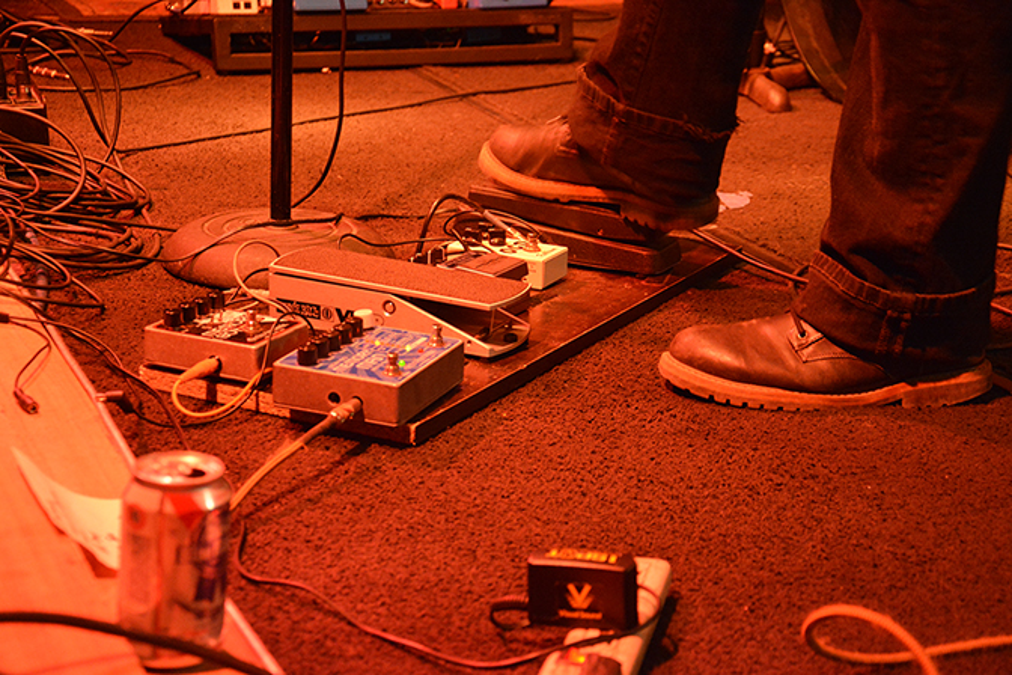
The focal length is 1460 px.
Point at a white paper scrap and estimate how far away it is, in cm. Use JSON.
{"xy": [77, 513], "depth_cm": 96.3}
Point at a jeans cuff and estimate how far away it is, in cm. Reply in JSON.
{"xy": [896, 320], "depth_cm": 127.9}
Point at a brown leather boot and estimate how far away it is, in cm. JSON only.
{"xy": [801, 371], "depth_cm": 130.7}
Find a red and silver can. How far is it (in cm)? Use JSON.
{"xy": [175, 550], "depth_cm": 84.2}
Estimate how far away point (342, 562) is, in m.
1.04
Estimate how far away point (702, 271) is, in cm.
164.8
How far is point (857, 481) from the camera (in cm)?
118.0
